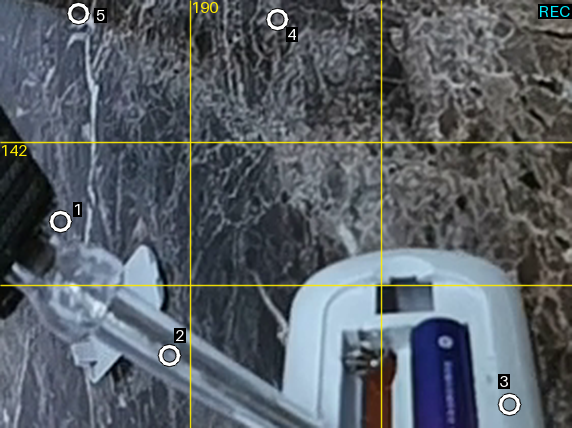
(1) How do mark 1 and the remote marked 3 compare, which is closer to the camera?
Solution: the remote marked 3
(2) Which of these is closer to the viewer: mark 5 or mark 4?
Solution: mark 4
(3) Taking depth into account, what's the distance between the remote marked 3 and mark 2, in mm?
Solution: 51 millimetres
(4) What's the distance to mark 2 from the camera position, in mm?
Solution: 91 millimetres
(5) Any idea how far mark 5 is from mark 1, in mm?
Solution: 107 millimetres
